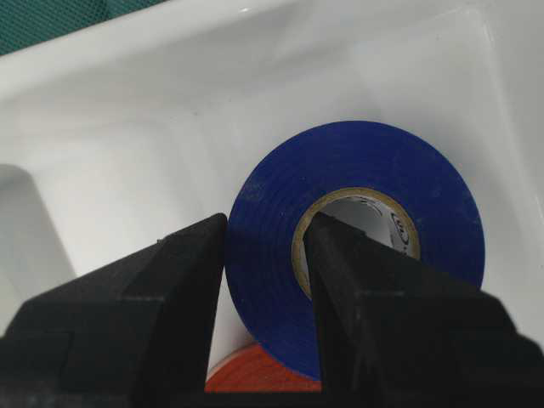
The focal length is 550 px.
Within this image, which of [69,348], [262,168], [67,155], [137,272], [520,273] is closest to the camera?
[69,348]

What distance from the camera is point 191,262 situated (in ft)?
0.374

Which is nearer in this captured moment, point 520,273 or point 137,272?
point 137,272

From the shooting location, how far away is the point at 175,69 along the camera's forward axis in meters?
0.152

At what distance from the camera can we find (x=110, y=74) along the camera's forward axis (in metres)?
0.139

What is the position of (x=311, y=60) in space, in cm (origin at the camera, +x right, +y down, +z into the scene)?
(1.4, -4.9, 18.0)

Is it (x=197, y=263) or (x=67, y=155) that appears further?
(x=67, y=155)

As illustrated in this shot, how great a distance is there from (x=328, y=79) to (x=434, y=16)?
0.041 metres

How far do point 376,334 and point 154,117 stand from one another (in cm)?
11.9

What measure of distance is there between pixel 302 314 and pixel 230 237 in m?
0.027

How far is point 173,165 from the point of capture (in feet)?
0.593

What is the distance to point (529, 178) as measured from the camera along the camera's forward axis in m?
0.198

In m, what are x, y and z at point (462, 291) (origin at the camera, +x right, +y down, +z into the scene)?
(0.032, 0.013, 0.091)

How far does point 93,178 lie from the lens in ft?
0.584

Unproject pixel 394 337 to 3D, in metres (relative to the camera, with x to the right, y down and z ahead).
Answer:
(0.018, 0.018, 0.080)

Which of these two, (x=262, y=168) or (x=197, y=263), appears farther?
(x=262, y=168)

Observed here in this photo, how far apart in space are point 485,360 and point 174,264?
60 millimetres

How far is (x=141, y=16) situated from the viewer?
0.433 ft

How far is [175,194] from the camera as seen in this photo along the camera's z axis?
18.2cm

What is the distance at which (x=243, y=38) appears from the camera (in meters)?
0.149

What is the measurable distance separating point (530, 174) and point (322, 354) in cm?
11.4

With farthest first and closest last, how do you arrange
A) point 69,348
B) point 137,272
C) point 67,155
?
point 67,155 → point 137,272 → point 69,348

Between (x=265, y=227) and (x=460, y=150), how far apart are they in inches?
3.53
